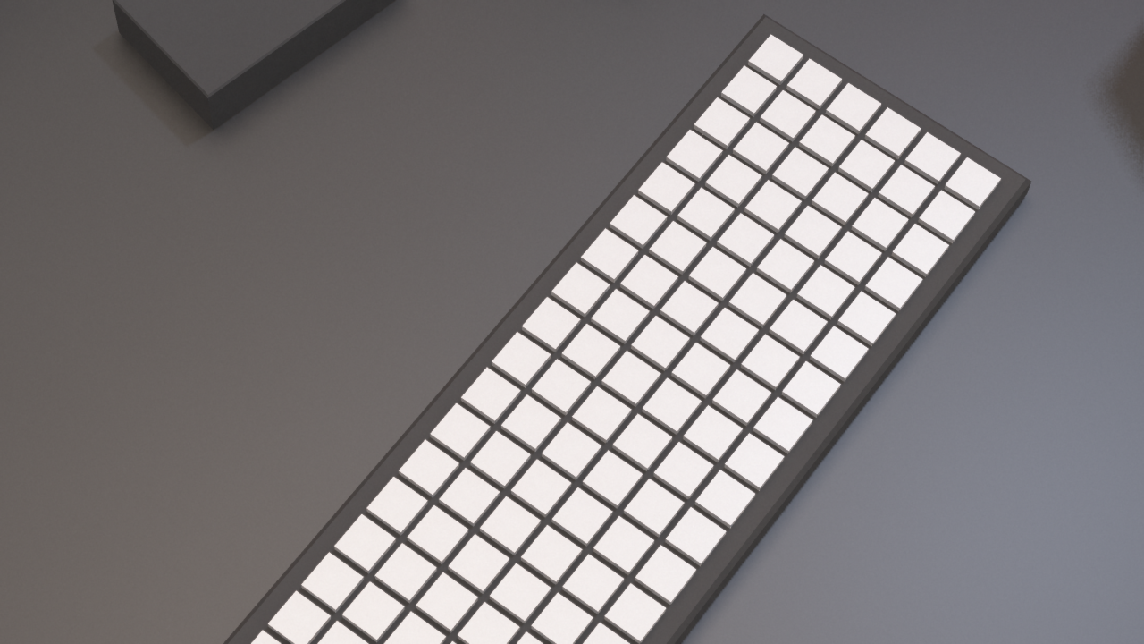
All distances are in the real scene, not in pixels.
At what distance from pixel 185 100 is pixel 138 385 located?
0.13 metres

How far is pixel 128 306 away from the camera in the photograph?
1043 mm

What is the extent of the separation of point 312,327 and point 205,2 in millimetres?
144

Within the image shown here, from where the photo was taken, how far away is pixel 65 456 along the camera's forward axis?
1013 millimetres

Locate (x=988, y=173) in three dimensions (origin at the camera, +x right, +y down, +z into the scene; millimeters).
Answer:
(165, -59, 1062)

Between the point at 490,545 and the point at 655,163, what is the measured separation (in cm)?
17.7

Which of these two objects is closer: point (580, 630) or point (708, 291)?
point (580, 630)

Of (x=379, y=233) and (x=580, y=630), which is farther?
(x=379, y=233)

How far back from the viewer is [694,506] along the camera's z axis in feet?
3.27

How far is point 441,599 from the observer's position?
973mm

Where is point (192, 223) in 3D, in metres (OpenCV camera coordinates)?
(-0.150, -0.039, 1.060)

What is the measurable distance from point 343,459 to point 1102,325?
30.1 centimetres

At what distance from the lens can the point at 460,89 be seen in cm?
109.3

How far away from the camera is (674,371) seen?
1.02 meters

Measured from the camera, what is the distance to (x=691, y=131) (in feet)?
3.50

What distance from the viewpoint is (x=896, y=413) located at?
3.385 ft
